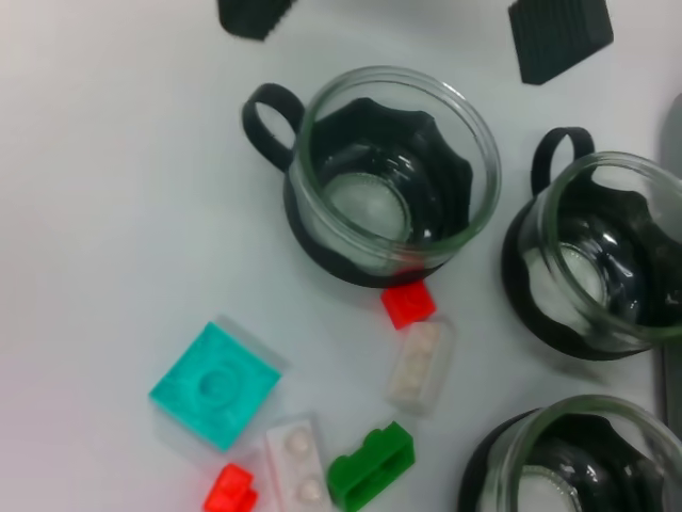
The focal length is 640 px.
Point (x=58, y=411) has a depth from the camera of 213 mm.
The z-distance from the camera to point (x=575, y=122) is 322 mm.
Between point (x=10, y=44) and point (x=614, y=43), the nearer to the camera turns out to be point (x=10, y=44).
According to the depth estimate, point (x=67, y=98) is 255 mm from the camera.
